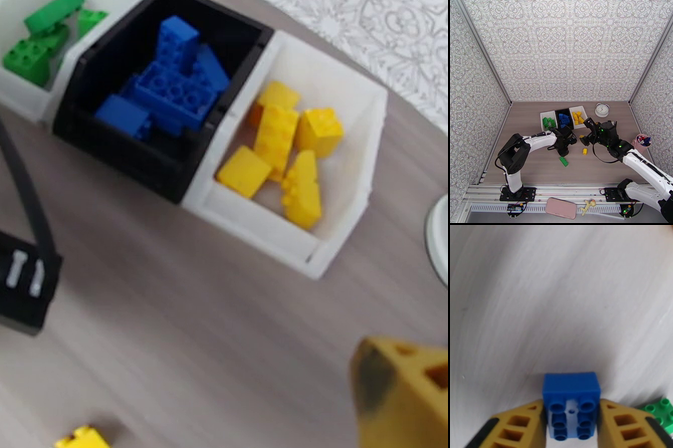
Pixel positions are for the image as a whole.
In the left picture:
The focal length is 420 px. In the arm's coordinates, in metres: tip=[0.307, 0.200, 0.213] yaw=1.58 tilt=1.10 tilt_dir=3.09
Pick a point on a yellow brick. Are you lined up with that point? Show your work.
Yellow brick: pixel (82, 445)
Going straight down, the gripper lands at: (140, 403)
Offset right in the image ≈ -0.037 m
Offset up in the image ≈ -0.033 m
Image right, in the arm's axes = (cos(yaw), sin(yaw)) = (cos(1.58), sin(1.58)) = (-0.009, 1.000)
Image up, in the arm's axes = (-sin(yaw), cos(yaw)) = (-1.000, -0.009)
Move = offset right · image right + offset up · image up = -0.037 · (-0.009, 1.000) + (-0.033) · (-1.000, -0.009) = (0.033, -0.037) m
New position = tip + move = (0.307, 0.200) + (0.033, -0.037) = (0.340, 0.163) m
Length of the move = √(0.033² + (-0.037)²) = 0.050 m
Lined up (within 0.02 m)? 0.050 ≥ 0.02, so no
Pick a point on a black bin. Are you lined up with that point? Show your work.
Black bin: pixel (122, 148)
Going straight down, the gripper lands at: (140, 403)
Offset right in the image ≈ -0.022 m
Offset up in the image ≈ 0.181 m
Image right, in the arm's axes = (cos(yaw), sin(yaw)) = (cos(1.58), sin(1.58)) = (-0.009, 1.000)
Image up, in the arm's axes = (-sin(yaw), cos(yaw)) = (-1.000, -0.009)
Move = offset right · image right + offset up · image up = -0.022 · (-0.009, 1.000) + 0.181 · (-1.000, -0.009) = (-0.181, -0.024) m
New position = tip + move = (0.307, 0.200) + (-0.181, -0.024) = (0.126, 0.176) m
Length of the move = √((-0.181)² + (-0.024)²) = 0.183 m
Lined up (within 0.02 m)? 0.183 ≥ 0.02, so no
